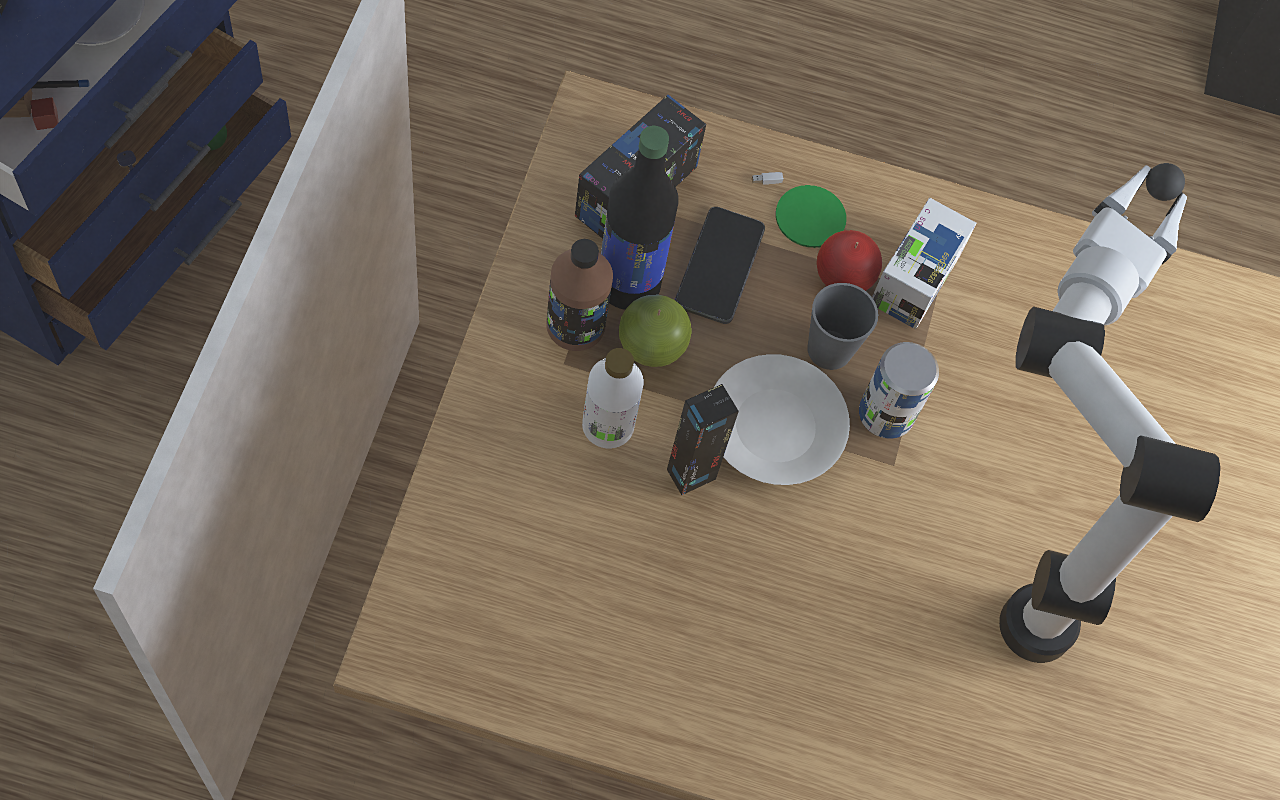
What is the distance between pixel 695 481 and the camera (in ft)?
6.29

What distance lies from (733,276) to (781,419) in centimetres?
19.1

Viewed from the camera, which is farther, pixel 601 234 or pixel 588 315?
pixel 601 234

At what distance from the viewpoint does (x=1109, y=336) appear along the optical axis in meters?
2.08

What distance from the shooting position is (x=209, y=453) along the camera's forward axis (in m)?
1.90

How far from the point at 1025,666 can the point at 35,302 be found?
1.61m

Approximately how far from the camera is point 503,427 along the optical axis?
1.95 meters

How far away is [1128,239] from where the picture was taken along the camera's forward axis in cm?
174.9

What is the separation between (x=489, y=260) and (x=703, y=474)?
117.3 cm

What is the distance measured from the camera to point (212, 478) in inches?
76.26

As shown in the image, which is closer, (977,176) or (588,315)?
(588,315)

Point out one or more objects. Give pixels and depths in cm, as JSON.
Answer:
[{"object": "bottle", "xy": [640, 222], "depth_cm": 186.3}]

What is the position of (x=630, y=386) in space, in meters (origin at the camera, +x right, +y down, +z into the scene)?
(-0.010, -0.014, 1.846)

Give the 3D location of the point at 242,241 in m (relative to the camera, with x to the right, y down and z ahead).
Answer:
(-0.681, -0.272, 2.961)

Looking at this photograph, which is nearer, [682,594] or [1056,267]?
[682,594]

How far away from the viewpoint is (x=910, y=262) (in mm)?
2007

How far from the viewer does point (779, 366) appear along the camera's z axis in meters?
2.00

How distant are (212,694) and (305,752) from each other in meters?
0.39
